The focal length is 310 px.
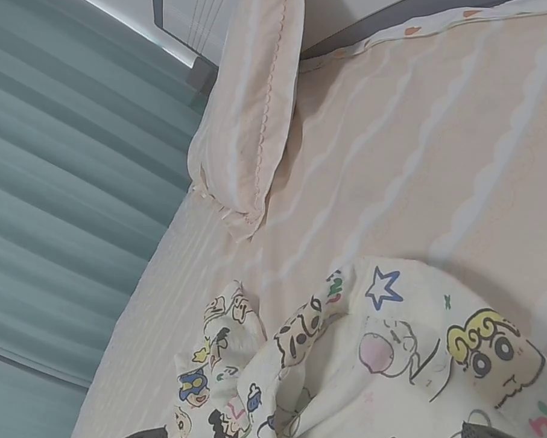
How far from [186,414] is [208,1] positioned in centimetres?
86.9

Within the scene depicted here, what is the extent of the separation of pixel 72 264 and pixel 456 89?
1.687 meters

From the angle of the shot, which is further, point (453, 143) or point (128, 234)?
point (128, 234)

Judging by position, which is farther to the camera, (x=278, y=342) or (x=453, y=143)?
(x=453, y=143)

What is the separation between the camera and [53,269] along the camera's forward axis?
4.563ft

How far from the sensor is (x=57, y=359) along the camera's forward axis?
4.686 feet

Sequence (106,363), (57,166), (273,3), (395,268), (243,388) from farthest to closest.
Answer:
(57,166), (106,363), (273,3), (243,388), (395,268)

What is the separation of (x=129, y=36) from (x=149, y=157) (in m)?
0.596

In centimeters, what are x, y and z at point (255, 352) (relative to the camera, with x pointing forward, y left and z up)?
(24.9, 1.6, -11.2)

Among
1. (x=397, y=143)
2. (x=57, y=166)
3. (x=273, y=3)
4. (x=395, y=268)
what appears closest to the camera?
(x=395, y=268)

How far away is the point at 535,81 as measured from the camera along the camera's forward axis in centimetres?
17.6

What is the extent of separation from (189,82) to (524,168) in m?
1.623

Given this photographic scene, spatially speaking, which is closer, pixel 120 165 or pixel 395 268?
pixel 395 268

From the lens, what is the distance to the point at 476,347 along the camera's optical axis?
4.25 inches

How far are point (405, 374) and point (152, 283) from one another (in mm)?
890

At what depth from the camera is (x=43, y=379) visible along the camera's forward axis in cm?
140.6

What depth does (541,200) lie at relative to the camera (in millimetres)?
137

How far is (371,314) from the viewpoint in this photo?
6.71 inches

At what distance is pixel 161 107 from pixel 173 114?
6.9cm

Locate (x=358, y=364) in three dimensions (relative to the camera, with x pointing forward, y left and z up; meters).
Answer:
(0.166, -0.050, -0.085)

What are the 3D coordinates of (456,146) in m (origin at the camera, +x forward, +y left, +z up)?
(0.211, -0.134, 0.058)

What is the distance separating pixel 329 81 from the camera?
1.641ft

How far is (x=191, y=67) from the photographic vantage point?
151.4 cm
